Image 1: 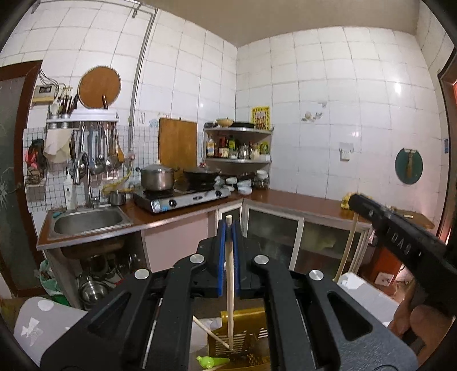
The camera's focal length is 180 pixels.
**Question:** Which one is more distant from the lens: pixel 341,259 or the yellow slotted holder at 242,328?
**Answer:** pixel 341,259

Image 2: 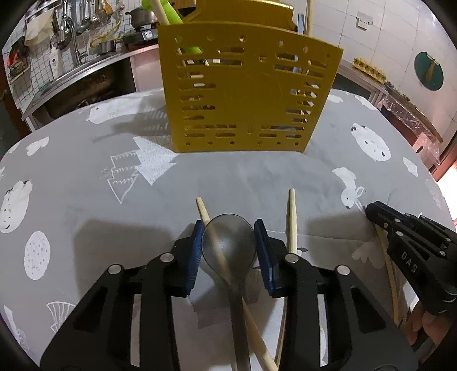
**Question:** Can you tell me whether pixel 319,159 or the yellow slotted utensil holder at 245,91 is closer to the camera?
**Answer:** yellow slotted utensil holder at 245,91

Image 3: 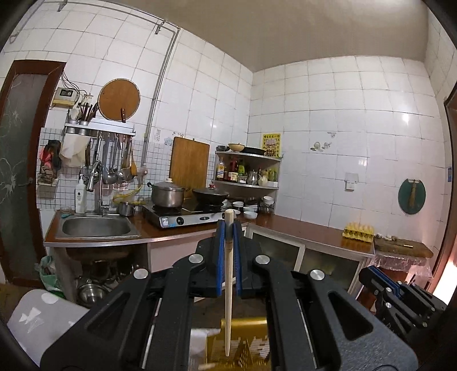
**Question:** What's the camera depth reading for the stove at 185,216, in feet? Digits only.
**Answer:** 3.8

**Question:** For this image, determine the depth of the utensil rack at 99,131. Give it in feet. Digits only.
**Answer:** 3.3

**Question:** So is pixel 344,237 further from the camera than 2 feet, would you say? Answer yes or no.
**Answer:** yes

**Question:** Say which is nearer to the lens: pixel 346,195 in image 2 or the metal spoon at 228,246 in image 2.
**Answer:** metal spoon at 228,246 in image 2

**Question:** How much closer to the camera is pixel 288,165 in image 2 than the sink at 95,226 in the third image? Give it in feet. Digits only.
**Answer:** 2.1

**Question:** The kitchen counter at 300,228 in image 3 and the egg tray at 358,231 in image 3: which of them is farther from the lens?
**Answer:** kitchen counter

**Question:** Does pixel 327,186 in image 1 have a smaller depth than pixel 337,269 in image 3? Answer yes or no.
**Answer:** no

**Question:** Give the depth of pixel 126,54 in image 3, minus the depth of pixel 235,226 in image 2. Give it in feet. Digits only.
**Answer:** 3.1

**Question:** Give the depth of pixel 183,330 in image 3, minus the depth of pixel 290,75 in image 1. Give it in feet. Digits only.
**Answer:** -5.3

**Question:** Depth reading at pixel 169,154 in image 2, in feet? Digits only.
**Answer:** 0.6

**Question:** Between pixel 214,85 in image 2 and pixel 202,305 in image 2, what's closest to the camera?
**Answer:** pixel 202,305 in image 2

